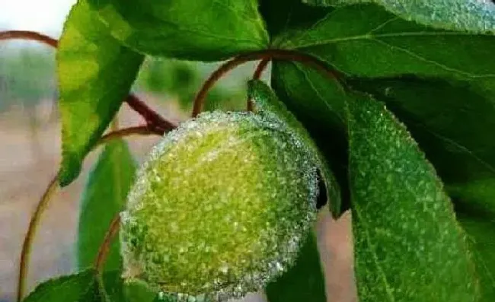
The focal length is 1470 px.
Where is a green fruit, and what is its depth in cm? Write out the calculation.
Location: (219, 206)
Edge pixels: (126, 278), (301, 142)
Span in the image = sqrt((301 - 126)**2 + (278 - 142)**2) = 222 px
Physical span ~ 3.3 cm
Distance from the camera = focal length * physical span / span in the image = 1470 * 3.3 / 222 = 21.9 cm
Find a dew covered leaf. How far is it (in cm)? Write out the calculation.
Location: (401, 216)
Edge pixels: (360, 99), (432, 300)
Span in the image = sqrt((432 - 360)**2 + (300 - 99)**2) = 214 px
Physical span ~ 3.0 cm
Distance from the camera = focal length * physical span / span in the image = 1470 * 3.0 / 214 = 20.6 cm
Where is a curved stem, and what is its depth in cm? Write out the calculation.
Location: (50, 194)
Edge pixels: (17, 297), (140, 125)
Span in the image = sqrt((140 - 17)**2 + (297 - 125)**2) = 211 px
Physical span ~ 4.0 cm
Distance from the camera = focal length * physical span / span in the image = 1470 * 4.0 / 211 = 27.9 cm
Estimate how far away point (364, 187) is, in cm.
21.4
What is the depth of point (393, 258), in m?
0.209
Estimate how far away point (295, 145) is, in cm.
22.9
